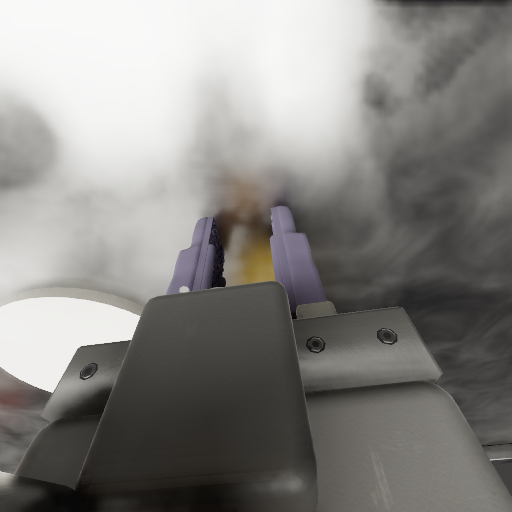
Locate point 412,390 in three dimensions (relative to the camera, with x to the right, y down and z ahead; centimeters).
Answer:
(3.3, 2.8, 5.5)

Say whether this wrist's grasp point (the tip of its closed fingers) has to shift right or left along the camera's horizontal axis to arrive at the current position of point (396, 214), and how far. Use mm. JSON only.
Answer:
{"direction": "right", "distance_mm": 88}

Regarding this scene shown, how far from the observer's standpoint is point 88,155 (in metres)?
0.13

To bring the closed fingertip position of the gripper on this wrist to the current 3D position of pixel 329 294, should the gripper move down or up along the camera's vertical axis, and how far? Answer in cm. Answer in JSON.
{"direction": "down", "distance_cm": 4.3}

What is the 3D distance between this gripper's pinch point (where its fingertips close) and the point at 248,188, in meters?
0.03

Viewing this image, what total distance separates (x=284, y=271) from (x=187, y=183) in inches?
2.85

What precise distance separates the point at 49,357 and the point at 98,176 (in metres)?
0.17

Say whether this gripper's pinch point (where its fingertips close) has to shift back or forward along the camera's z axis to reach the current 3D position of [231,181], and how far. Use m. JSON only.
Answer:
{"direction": "back", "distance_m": 0.020}

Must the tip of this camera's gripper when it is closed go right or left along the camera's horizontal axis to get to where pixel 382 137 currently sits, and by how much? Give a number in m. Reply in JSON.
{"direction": "right", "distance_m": 0.067}

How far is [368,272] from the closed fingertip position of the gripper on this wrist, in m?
0.09

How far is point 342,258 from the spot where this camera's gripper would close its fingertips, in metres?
0.07

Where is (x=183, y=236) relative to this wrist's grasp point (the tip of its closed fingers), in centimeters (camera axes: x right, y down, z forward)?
(-3.8, 0.3, 0.1)

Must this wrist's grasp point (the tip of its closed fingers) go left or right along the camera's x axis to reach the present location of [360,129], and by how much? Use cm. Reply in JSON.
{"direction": "right", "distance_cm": 5.5}

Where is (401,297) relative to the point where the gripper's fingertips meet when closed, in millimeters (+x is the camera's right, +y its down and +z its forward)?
(115, 46, 41)

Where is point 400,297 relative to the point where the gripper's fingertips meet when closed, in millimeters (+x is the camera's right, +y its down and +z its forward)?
(115, 46, 41)

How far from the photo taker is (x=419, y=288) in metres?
0.19

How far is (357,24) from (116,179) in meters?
0.13

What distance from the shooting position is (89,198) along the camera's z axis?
0.14m

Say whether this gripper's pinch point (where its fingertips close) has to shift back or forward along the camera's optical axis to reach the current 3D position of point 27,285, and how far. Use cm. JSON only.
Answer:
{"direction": "forward", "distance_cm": 2.1}

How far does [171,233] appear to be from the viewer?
0.16 m
